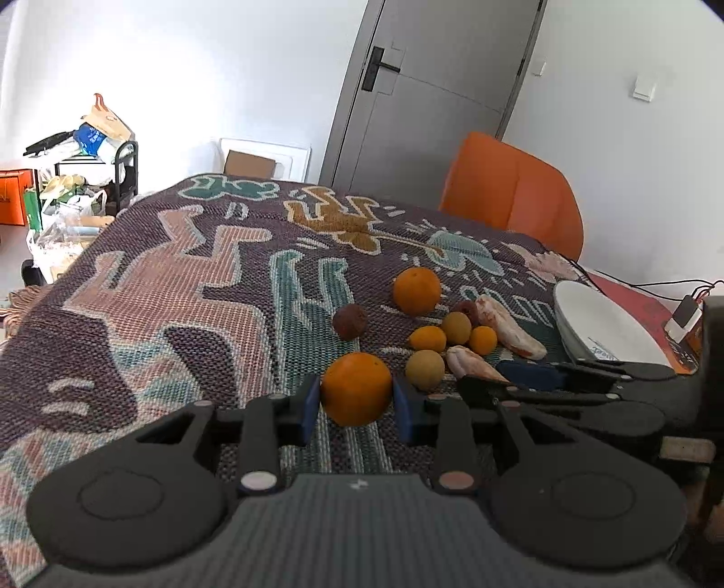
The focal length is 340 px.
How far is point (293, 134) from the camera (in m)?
1.464
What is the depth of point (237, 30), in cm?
109.8
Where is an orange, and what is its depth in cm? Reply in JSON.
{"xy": [358, 382], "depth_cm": 13.6}
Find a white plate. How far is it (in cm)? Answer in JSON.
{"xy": [597, 321], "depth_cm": 36.0}
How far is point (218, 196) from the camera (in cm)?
36.7
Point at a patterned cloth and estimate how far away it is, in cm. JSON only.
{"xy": [212, 291], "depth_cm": 23.7}
